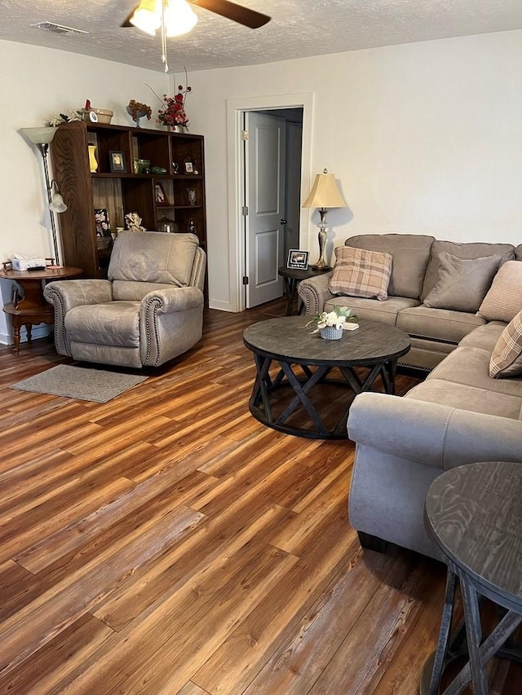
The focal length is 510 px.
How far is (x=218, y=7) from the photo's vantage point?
8.54 ft

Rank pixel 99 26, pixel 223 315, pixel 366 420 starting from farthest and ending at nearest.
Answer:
pixel 223 315
pixel 99 26
pixel 366 420

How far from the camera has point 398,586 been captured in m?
1.84

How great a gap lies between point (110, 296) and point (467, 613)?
150 inches

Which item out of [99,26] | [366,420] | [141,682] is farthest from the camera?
[99,26]

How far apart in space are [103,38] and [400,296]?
313cm

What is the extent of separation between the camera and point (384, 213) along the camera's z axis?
4.61 m

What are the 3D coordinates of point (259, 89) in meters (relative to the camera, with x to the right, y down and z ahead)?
(-0.01, -2.51, 4.99)

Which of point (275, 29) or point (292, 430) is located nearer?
point (292, 430)

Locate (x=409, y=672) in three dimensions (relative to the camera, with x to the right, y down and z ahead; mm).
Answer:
(435, 956, 1512)

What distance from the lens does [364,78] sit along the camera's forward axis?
14.5ft

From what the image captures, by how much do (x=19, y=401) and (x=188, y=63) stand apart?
359cm

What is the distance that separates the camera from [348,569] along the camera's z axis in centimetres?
193

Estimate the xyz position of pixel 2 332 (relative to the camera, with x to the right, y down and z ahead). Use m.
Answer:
(-2.33, -0.14, 4.64)

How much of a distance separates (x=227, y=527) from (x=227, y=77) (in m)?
4.57

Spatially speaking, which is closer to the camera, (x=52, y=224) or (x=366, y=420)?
(x=366, y=420)

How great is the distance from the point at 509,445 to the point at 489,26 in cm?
345

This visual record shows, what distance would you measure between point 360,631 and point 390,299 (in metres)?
2.91

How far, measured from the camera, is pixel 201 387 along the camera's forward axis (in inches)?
145

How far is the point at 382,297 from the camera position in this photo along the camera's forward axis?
412 cm

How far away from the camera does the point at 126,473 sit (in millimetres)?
2576

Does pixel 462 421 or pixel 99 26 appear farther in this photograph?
pixel 99 26

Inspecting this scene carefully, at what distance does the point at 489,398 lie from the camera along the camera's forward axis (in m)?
2.26
